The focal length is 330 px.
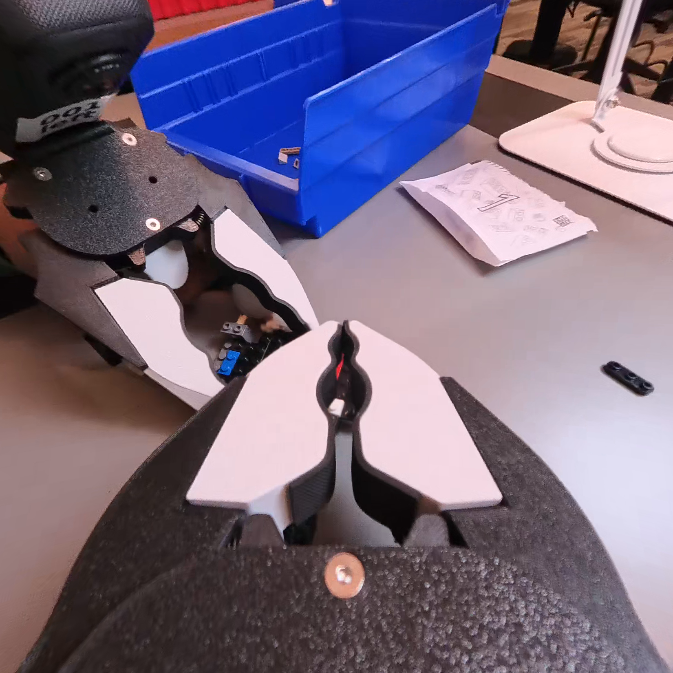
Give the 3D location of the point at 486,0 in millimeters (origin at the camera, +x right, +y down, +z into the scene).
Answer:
(143, -316, 315)

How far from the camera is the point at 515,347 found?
0.648 feet

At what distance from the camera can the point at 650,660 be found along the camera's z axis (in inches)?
1.66

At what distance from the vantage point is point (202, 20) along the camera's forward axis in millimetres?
570

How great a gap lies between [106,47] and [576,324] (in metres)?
0.25

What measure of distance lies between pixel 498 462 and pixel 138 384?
8.35 inches

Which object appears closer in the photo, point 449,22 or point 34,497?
point 34,497

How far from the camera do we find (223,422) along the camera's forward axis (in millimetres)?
81

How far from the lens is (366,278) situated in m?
0.25

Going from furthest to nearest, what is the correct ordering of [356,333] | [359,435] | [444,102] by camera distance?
[444,102], [356,333], [359,435]

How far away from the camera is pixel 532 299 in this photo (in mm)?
219

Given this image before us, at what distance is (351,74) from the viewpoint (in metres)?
0.45

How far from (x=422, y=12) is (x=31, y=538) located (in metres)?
0.54

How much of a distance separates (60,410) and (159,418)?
6.5 cm

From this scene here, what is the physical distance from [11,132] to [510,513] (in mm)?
194

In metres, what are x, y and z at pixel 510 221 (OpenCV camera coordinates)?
(0.139, -0.090, 0.260)

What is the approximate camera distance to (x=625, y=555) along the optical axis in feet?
0.43

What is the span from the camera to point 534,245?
237mm

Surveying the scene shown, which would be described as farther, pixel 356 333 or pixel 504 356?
pixel 504 356

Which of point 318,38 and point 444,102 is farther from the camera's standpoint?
point 318,38

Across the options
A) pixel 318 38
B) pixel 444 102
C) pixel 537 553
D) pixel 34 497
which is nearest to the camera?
pixel 537 553

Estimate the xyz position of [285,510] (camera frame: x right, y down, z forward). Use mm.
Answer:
(-10, 36, 67)

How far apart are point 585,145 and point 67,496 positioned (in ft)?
1.64
